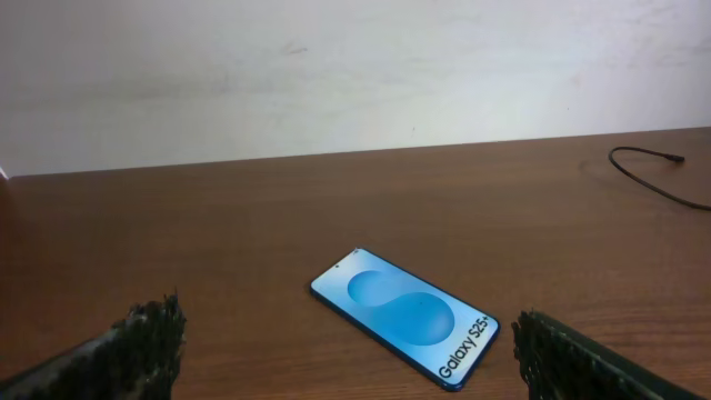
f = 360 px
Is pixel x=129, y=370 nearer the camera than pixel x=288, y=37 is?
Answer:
Yes
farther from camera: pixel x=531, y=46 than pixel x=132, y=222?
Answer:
Yes
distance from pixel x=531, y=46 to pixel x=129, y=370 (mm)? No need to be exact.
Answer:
Roughly 638 mm
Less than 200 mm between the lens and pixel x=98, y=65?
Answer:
No
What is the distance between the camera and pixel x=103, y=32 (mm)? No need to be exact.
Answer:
Roughly 517 mm
